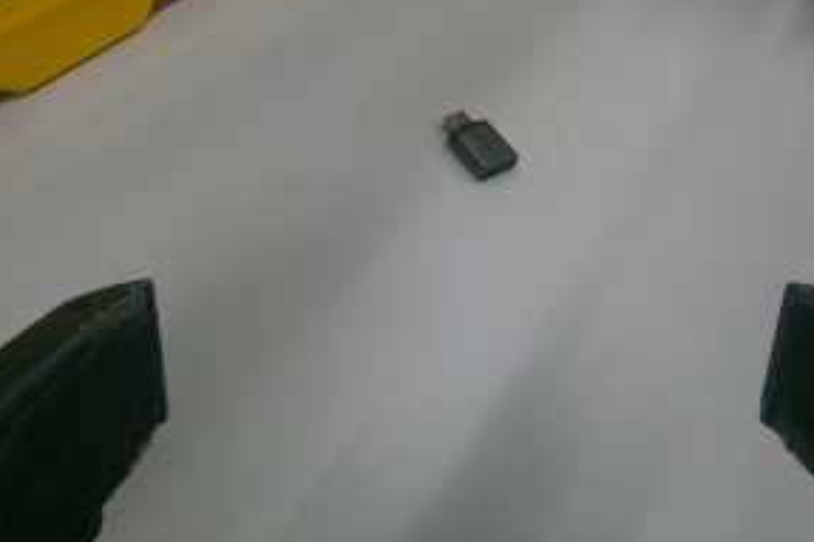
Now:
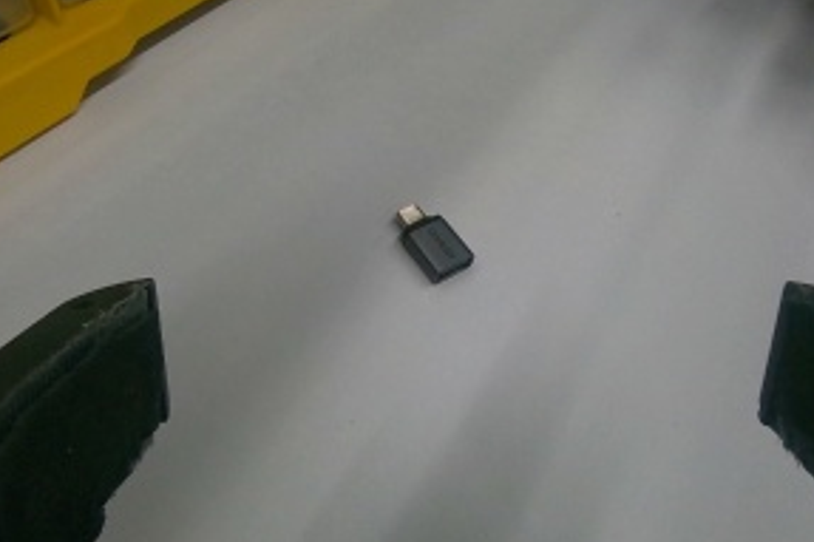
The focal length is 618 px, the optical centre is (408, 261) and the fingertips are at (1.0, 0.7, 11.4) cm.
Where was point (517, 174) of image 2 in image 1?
[559, 88]
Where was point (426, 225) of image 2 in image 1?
[473, 128]
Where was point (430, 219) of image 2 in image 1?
[477, 123]
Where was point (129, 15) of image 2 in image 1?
out of view
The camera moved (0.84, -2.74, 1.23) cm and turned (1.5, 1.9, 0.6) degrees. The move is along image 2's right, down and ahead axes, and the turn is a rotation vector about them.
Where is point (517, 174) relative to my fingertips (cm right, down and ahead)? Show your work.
Same point in image 1: (559, 88)
Lens distortion: small
With the camera's turn undone = (559, 88) rotated by (-1.5, -1.9, -0.6) degrees = (535, 105)
Parallax in y = 105 − 174 = -69 px
Pixels from centre = 105 − 261 = -156 px
Depth = (focal length × move down − pixels from centre × move ahead) / parallax = (618 × (-2.74) − (-156) × 1.23) / (-69) = (-1693.32 − (-191.88)) / (-69) = -1501.44 / (-69) = 21.8 cm
Right of the camera = (x − centre x) × depth / focal length = (517 − 408) × 21.8 / 618 = 3.8 cm
Down from the camera = (y − centre y) × depth / focal length = (174 − 261) × 21.8 / 618 = -3.1 cm
From the fingertips = (right, down, depth) − fingertips = (3.8, -3.1, 21.8) − (1.0, 0.7, 11.4) = (2.8, -3.8, 10.4) cm
Is that point where the fingertips would close? no
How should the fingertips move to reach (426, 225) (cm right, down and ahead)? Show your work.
Same point in image 1: (473, 128)
Lens distortion: small
With the camera's turn undone = (473, 128) rotated by (-1.5, -1.9, -0.6) degrees = (451, 145)
Parallax in y = 145 − 225 = -80 px
Pixels from centre = 145 − 261 = -116 px
Depth = (focal length × move down − pixels from centre × move ahead) / parallax = (618 × (-2.74) − (-116) × 1.23) / (-80) = (-1693.32 − (-142.68)) / (-80) = -1550.64 / (-80) = 19.4 cm
Right of the camera = (x − centre x) × depth / focal length = (426 − 408) × 19.4 / 618 = 0.6 cm
Down from the camera = (y − centre y) × depth / focal length = (225 − 261) × 19.4 / 618 = -1.1 cm
From the fingertips = (right, down, depth) − fingertips = (0.6, -1.1, 19.4) − (1.0, 0.7, 11.4) = (-0.4, -1.8, 8.0) cm
Is that point where the fingertips would close? no
